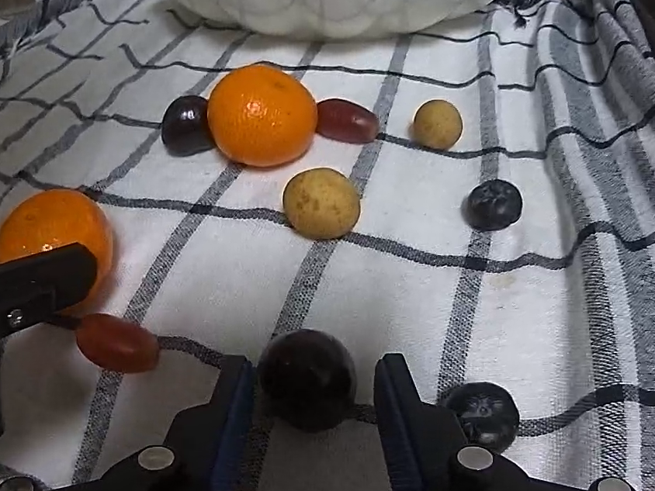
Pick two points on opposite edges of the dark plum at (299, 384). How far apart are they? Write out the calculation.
Real size ~ 2.5 cm
Edges: (268, 399), (351, 359)
Size in the image = sqrt((351 - 268)**2 + (399 - 359)**2) = 92 px
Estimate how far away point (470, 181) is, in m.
0.194
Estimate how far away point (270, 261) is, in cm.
17.0
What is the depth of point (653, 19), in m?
0.214
